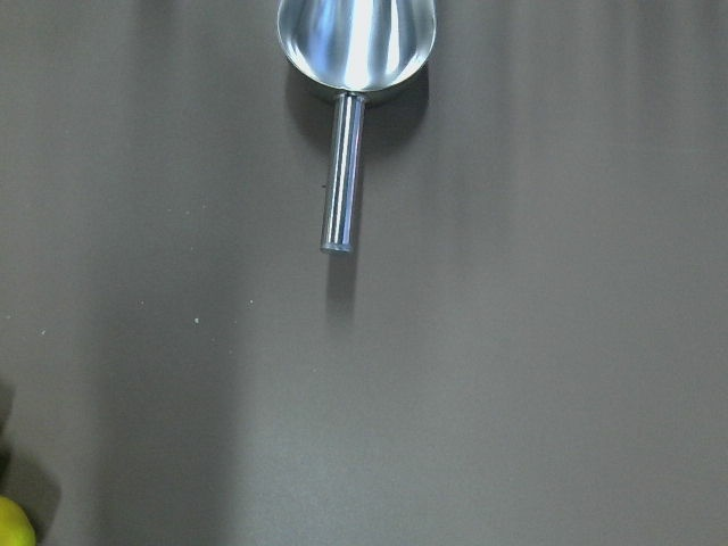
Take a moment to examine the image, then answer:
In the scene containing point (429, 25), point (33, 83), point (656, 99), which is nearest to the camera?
point (429, 25)

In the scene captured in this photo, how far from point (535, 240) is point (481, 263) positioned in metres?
0.040

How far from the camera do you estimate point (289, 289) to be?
349mm

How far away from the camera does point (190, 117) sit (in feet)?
1.148

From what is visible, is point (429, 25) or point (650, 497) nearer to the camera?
point (429, 25)

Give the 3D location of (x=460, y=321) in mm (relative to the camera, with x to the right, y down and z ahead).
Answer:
(64, 34, 355)

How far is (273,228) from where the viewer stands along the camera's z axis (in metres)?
0.350

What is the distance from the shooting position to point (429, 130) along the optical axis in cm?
35.9

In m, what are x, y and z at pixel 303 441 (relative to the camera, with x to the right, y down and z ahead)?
(-0.041, 0.112, 0.345)

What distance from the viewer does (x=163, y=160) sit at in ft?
1.140

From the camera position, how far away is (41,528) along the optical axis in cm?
33.3

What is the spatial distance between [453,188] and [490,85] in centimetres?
7.6

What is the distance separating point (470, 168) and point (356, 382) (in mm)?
164

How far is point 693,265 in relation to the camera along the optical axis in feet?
1.201

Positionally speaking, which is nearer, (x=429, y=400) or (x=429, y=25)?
(x=429, y=25)

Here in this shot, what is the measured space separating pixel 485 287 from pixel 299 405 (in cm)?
14.7

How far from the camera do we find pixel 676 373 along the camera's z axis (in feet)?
1.188

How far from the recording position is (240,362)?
0.345 m

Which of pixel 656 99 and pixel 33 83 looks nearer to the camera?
pixel 33 83

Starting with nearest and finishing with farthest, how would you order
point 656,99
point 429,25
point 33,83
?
1. point 429,25
2. point 33,83
3. point 656,99

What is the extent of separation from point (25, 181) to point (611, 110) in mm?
398

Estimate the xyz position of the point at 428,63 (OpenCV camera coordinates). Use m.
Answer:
(0.043, -0.143, 0.361)

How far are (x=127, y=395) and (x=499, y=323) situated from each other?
0.817 ft
